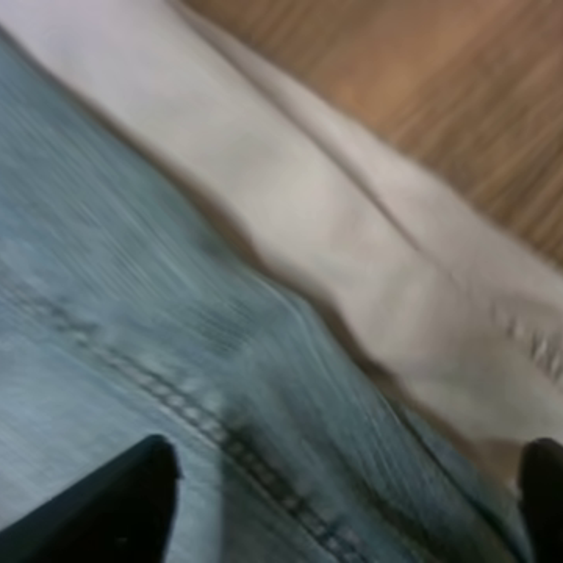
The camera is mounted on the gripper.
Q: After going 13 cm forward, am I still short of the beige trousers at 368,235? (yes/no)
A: No
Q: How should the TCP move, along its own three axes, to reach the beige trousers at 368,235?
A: 0.5 cm right, 2.6 cm up and 5.4 cm forward
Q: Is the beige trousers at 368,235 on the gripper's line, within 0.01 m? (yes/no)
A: No
